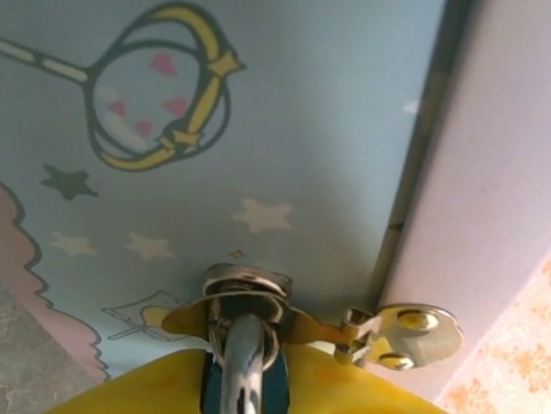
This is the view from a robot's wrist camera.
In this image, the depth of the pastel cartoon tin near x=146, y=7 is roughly 48mm.
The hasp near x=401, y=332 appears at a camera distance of 89mm.
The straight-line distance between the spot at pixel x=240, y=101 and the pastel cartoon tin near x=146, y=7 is 13mm.
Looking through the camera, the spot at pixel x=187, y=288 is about 88mm away.
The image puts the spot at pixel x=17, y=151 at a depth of 67mm.
